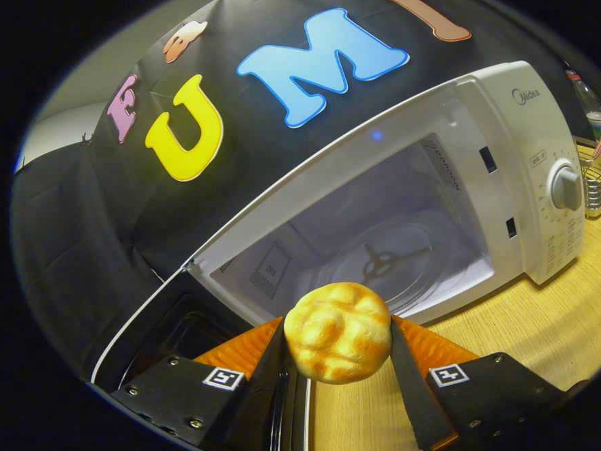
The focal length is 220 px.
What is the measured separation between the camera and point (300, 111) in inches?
17.76

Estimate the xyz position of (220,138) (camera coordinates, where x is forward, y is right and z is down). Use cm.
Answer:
(52.4, -21.9, -25.9)

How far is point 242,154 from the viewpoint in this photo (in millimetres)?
531

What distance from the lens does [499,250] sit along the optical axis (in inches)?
5.56

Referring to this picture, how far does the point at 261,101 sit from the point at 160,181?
16.98 inches

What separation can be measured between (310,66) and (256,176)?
0.340 m

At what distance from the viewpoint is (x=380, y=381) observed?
0.171 metres

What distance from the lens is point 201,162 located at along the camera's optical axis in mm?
563

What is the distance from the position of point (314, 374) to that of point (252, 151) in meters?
0.539

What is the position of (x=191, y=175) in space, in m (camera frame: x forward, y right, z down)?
(0.585, -0.324, -0.168)

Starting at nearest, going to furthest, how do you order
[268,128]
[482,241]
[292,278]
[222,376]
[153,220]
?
[222,376] < [482,241] < [292,278] < [268,128] < [153,220]

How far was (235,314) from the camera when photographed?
0.221 metres

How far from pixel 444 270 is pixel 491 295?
69 millimetres

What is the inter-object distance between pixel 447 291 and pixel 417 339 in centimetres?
13.0

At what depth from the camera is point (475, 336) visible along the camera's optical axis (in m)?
0.140

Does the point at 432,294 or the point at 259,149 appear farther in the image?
the point at 259,149

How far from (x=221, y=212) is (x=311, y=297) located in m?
0.544

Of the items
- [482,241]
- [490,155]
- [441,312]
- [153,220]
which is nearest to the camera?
[490,155]

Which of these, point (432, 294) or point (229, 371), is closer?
point (229, 371)

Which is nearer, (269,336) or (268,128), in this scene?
(269,336)

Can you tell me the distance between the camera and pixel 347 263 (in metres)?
0.374

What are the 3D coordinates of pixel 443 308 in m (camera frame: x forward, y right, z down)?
(0.184, 0.148, 0.102)

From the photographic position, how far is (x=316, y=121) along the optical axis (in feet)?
1.491
